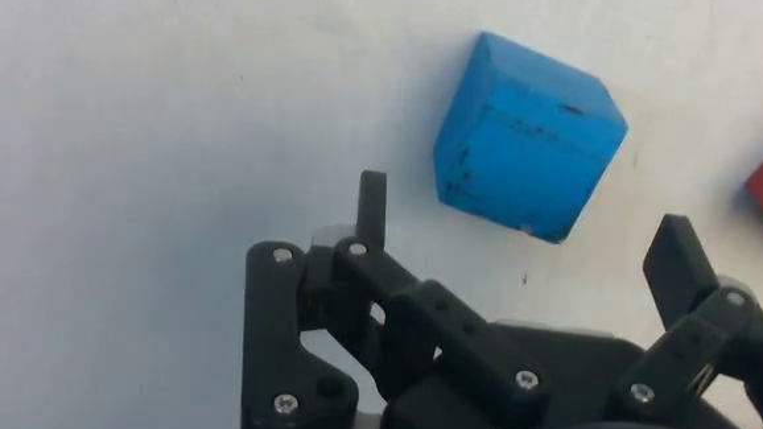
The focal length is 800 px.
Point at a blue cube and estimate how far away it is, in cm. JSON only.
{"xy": [532, 132], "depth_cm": 26.3}
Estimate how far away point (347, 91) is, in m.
0.31
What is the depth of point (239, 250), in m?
0.34
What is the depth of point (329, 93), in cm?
30.6
